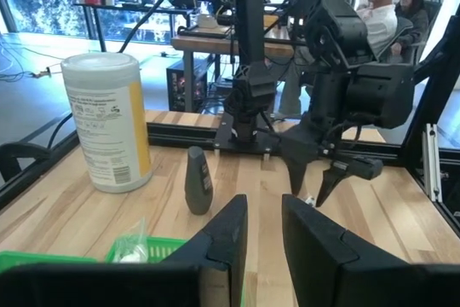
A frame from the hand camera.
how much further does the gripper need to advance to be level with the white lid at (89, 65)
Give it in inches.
Close to 12.1 in.
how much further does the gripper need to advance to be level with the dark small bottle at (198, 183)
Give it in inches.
Close to 10.7 in.
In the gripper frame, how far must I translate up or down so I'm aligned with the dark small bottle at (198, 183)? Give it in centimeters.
Go 12.2 cm down.
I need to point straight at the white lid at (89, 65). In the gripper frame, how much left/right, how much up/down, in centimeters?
Shift 22.8 cm to the left and 4.4 cm up.
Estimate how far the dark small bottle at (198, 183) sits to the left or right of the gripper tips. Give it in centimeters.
About 7.6 cm to the left, I think.
